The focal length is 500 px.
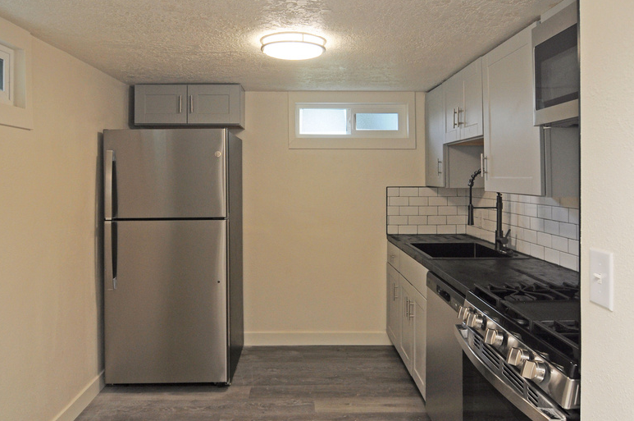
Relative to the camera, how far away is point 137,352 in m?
3.51

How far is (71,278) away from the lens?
309 centimetres

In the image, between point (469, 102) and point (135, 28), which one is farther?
point (469, 102)

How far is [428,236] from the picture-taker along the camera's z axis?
13.8ft

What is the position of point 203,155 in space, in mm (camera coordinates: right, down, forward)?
(-778, -378, 3508)

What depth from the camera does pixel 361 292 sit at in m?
4.40

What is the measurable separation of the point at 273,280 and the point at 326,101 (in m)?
1.62

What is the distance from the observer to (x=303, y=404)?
3206 mm

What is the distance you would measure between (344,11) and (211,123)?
2040 mm

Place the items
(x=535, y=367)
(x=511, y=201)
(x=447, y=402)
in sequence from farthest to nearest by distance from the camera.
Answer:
1. (x=511, y=201)
2. (x=447, y=402)
3. (x=535, y=367)

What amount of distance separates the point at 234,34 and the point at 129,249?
5.49ft

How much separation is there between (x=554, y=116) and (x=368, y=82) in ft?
7.19

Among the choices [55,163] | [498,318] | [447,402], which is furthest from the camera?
[55,163]

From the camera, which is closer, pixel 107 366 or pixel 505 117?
pixel 505 117

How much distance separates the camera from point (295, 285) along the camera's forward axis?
14.4ft

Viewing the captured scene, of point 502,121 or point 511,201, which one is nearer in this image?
point 502,121

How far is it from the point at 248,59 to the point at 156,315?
6.05ft

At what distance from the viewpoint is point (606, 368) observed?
1.04 metres

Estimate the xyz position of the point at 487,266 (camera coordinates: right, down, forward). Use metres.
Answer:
(0.94, 0.31, 2.72)

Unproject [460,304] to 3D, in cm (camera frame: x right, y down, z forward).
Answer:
(64, 42, 220)

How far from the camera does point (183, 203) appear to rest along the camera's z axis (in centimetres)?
351

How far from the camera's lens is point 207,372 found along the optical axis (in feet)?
11.5

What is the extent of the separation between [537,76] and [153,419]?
2826 mm
